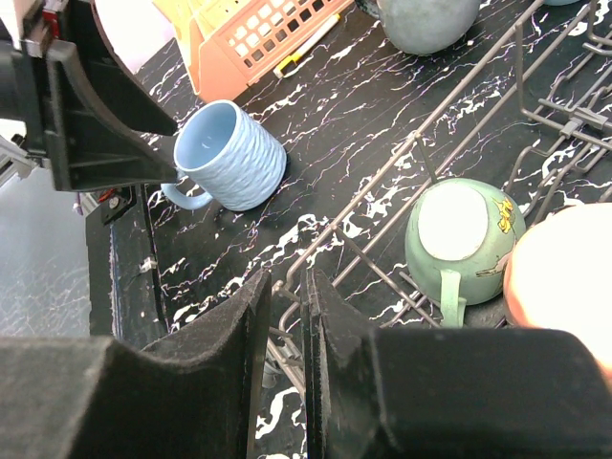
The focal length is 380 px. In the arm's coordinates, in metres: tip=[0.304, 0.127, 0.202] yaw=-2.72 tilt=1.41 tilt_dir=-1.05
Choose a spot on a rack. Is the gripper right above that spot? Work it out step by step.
Rack: pixel (579, 115)
Going straight down, the gripper lands at: (406, 354)
Offset right in the image ~ 0.163 m
Offset up in the image ~ 0.158 m
Image right, in the arm's axes = (cos(yaw), sin(yaw)) = (cos(-2.72), sin(-2.72)) = (-0.912, -0.409)
Image up, in the arm's axes = (-sin(yaw), cos(yaw)) = (0.409, -0.912)
Move = offset right * image right + offset up * image up = 0.163 * (-0.912, -0.409) + 0.158 * (0.409, -0.912) = (-0.084, -0.211) m
Goal = tip + move = (0.304, 0.127) + (-0.084, -0.211) = (0.220, -0.084) m
Length of the move = sqrt((-0.084)**2 + (-0.211)**2) = 0.227 m
Lined up (within 0.02 m)? 0.227 >= 0.02, so no
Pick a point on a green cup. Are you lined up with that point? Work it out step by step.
Green cup: pixel (466, 225)
Going straight down, the gripper lands at: (406, 354)
Offset right in the image ~ 0.066 m
Offset up in the image ~ 0.057 m
Image right, in the arm's axes = (cos(yaw), sin(yaw)) = (cos(-2.72), sin(-2.72)) = (-0.912, -0.409)
Image up, in the arm's axes = (-sin(yaw), cos(yaw)) = (0.409, -0.912)
Move = offset right * image right + offset up * image up = 0.066 * (-0.912, -0.409) + 0.057 * (0.409, -0.912) = (-0.037, -0.079) m
Goal = tip + move = (0.304, 0.127) + (-0.037, -0.079) = (0.267, 0.048) m
Length of the move = sqrt((-0.037)**2 + (-0.079)**2) = 0.087 m
Lined up (within 0.02 m)? 0.087 >= 0.02, so no
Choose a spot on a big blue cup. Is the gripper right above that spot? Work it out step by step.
Big blue cup: pixel (234, 160)
Going straight down, the gripper lands at: (406, 354)
Offset right in the image ~ -0.131 m
Offset up in the image ~ 0.194 m
Image right, in the arm's axes = (cos(yaw), sin(yaw)) = (cos(-2.72), sin(-2.72)) = (-0.912, -0.409)
Image up, in the arm's axes = (-sin(yaw), cos(yaw)) = (0.409, -0.912)
Move = offset right * image right + offset up * image up = -0.131 * (-0.912, -0.409) + 0.194 * (0.409, -0.912) = (0.199, -0.123) m
Goal = tip + move = (0.304, 0.127) + (0.199, -0.123) = (0.503, 0.004) m
Length of the move = sqrt(0.199**2 + (-0.123)**2) = 0.234 m
Lined up (within 0.02 m)? 0.234 >= 0.02, so no
